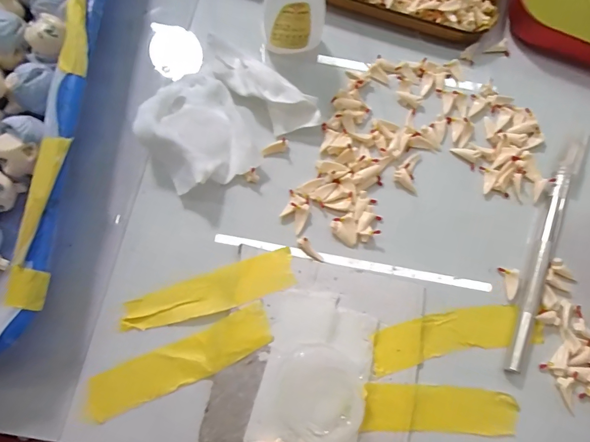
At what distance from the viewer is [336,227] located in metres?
0.19

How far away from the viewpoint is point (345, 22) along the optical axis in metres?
0.22

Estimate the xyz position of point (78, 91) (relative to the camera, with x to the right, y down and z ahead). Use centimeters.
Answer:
(-10.4, -6.2, 17.6)

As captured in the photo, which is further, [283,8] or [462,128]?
[462,128]

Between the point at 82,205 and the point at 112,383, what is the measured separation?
83 mm

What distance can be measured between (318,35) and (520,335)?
194mm

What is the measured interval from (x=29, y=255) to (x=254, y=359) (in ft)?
0.34

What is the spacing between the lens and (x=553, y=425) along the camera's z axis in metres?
0.17

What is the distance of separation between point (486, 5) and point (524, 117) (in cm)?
8.0

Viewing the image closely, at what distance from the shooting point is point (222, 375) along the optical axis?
0.17 meters

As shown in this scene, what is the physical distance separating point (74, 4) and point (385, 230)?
0.630 feet

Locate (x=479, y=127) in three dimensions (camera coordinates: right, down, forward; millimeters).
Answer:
(109, -55, 213)

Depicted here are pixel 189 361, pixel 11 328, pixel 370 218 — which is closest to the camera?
pixel 11 328

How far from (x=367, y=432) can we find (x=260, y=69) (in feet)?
0.62

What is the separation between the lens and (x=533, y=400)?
173 mm

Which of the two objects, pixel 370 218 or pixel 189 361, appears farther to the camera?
pixel 370 218

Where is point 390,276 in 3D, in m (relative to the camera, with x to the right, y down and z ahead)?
(0.049, 0.028, 0.185)

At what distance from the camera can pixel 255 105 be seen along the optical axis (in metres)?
0.20

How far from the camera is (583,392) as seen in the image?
0.17 meters

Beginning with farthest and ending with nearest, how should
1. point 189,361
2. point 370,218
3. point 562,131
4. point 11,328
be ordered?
point 562,131
point 370,218
point 189,361
point 11,328

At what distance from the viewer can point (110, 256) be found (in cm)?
18.1

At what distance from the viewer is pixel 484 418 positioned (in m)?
0.17

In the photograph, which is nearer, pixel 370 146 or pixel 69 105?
pixel 69 105
